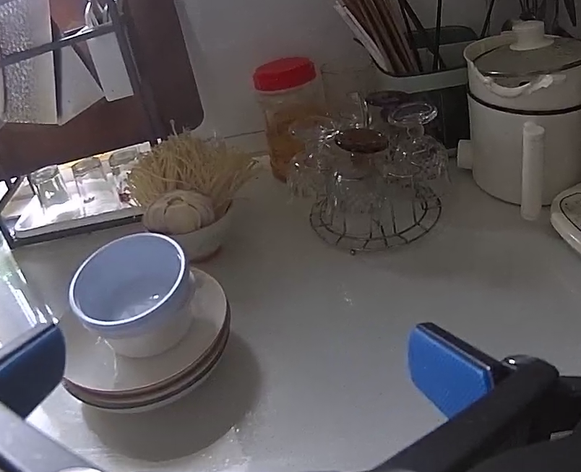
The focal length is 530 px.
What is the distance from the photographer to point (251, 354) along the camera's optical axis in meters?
0.53

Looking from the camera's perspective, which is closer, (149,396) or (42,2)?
(149,396)

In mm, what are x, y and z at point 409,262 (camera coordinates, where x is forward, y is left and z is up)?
(607, -137, -30)

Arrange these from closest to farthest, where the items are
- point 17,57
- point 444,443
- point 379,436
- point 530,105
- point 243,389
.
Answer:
point 444,443
point 379,436
point 243,389
point 530,105
point 17,57

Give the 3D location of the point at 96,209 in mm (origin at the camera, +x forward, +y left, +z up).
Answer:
(816, 308, 41)

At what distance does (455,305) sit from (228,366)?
23.7 cm

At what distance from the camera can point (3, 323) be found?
0.63m

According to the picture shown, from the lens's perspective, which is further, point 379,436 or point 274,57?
point 274,57

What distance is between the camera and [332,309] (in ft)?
1.85

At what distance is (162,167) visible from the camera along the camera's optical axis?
0.67 meters

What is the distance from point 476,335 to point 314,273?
0.20 m

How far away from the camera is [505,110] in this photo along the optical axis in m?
0.59

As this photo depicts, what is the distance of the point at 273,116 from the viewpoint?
0.77 metres

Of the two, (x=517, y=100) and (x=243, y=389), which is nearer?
(x=243, y=389)

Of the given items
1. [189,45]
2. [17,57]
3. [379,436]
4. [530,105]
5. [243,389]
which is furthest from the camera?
[189,45]

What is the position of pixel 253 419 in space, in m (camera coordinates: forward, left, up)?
(0.458, 0.031, -0.164)

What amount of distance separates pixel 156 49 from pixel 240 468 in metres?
0.59

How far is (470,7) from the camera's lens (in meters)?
0.76

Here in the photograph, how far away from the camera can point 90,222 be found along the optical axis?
78.0 cm

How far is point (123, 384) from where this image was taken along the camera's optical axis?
1.550 ft

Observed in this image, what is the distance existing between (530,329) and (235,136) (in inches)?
22.63

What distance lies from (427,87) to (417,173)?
0.16m

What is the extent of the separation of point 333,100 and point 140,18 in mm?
309
